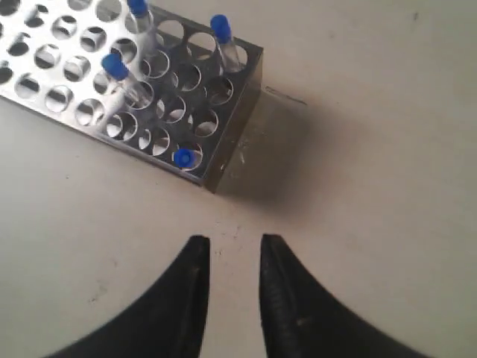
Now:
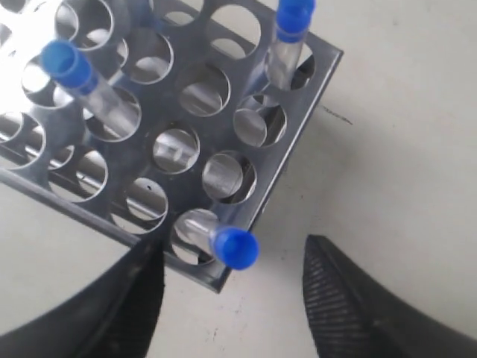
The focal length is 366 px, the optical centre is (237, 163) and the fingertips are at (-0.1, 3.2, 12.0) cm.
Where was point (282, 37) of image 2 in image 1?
[217, 40]
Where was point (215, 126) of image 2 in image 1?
[193, 95]
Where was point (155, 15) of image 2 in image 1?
[162, 46]
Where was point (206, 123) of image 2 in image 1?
[188, 95]
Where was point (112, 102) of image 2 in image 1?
[138, 88]
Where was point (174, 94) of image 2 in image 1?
[169, 81]
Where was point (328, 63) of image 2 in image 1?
[255, 56]
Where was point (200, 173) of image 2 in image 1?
[186, 120]
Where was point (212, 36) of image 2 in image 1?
[196, 54]
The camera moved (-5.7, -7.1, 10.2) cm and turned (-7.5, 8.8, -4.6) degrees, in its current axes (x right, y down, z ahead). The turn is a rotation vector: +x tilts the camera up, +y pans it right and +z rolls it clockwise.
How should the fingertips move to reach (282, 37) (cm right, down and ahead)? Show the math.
Same point in image 1: (217, 40)
Lens distortion: small
With the camera's turn undone = (217, 40) rotated by (7.5, -8.8, 4.6) degrees = (170, -23)
Disparity in x = 170 - 282 = -112 px
Pixels from centre = 170 - 237 = -67 px
Depth = (focal length * move right - pixels from centre * move ahead) / disparity = (366 * (-5.7) - (-67) * 10.2) / (-112) = (-2086.2 - (-683.4)) / (-112) = -1402.8 / (-112) = 12.5 cm
Right of the camera = (x - centre x) * depth / focal length = (282 - 237) * 12.5 / 366 = 1.5 cm
Down from the camera = (y - centre y) * depth / focal length = (37 - 163) * 12.5 / 366 = -4.3 cm
Offset = (right, down, depth) - fingertips = (1.5, -4.3, 12.5) - (-0.1, 3.2, 12.0) = (1.6, -7.5, 0.5) cm
Would closing now pinch that exact spot? no
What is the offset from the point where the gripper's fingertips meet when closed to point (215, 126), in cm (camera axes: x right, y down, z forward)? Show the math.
Same point in image 1: (193, 95)
Lens distortion: small
With the camera's turn undone = (193, 95) rotated by (7.5, -8.8, 4.6) degrees = (140, 35)
Disparity in y = 35 - 126 = -91 px
Pixels from centre = 35 - 163 = -128 px
Depth = (focal length * move down - pixels from centre * move ahead) / disparity = (366 * (-7.1) - (-128) * 10.2) / (-91) = (-2598.6 - (-1305.6)) / (-91) = -1293 / (-91) = 14.2 cm
Right of the camera = (x - centre x) * depth / focal length = (215 - 237) * 14.2 / 366 = -0.9 cm
Down from the camera = (y - centre y) * depth / focal length = (126 - 163) * 14.2 / 366 = -1.4 cm
Offset = (right, down, depth) - fingertips = (-0.9, -1.4, 14.2) - (-0.1, 3.2, 12.0) = (-0.8, -4.6, 2.2) cm
Would closing now pinch that exact spot? no
